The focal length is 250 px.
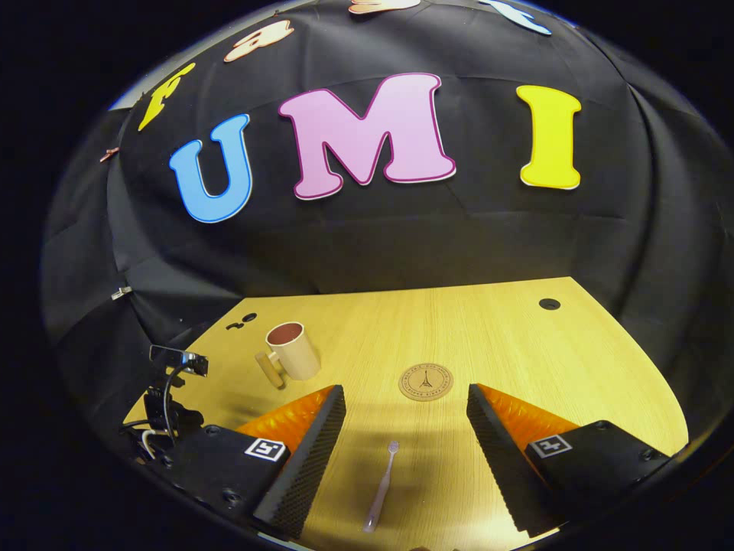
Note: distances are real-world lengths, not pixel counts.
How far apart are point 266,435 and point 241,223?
65.7cm

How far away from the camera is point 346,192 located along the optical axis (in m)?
0.527

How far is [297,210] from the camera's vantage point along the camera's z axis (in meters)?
0.569

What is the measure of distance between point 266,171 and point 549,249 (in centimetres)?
74.5

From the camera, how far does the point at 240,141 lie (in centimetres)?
46.0

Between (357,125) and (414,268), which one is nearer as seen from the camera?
(357,125)

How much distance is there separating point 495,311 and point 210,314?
96.1 cm

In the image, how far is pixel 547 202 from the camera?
44.2cm

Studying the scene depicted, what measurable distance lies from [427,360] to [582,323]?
344mm

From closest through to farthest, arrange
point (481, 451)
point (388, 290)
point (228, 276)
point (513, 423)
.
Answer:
point (513, 423) → point (481, 451) → point (388, 290) → point (228, 276)

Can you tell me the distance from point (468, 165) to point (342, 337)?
0.498 m

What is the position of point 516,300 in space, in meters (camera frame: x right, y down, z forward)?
(0.344, 0.064, 0.493)

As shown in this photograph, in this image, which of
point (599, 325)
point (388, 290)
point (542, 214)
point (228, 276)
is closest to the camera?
point (599, 325)

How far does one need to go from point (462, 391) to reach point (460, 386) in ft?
0.036

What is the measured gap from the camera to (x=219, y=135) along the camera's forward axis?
446mm

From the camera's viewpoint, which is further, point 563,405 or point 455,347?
point 455,347

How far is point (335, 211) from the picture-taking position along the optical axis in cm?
56.0

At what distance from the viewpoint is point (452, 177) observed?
47.0 centimetres

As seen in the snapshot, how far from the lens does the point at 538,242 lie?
507 millimetres

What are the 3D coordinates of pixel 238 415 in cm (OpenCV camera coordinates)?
(-24.0, 27.4, 32.6)

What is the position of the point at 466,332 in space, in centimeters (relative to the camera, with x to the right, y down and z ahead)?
(18.9, 12.5, 43.7)

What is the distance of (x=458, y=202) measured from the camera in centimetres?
50.0

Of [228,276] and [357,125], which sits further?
[228,276]
